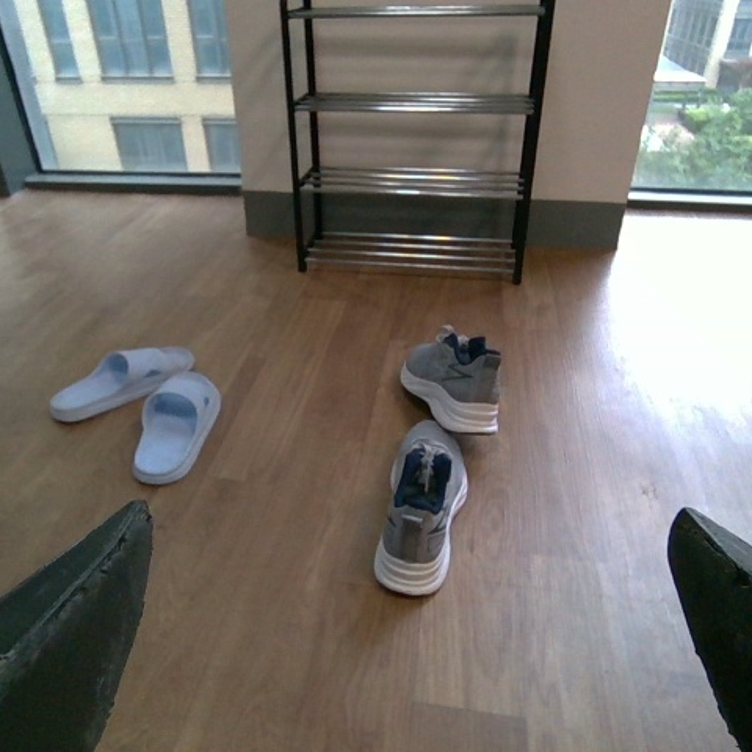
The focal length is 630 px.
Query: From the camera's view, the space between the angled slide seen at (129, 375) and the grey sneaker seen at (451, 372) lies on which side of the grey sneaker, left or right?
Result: left
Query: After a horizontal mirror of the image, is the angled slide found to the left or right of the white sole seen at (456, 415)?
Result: right
